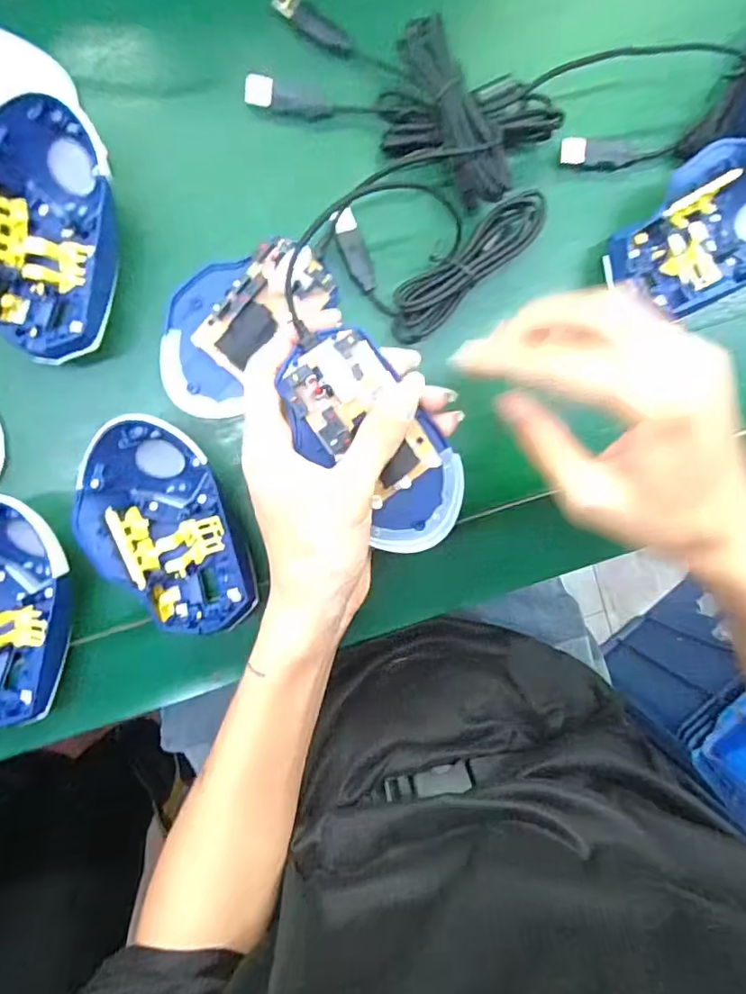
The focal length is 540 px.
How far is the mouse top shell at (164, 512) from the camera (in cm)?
29.8
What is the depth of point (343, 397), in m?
0.259
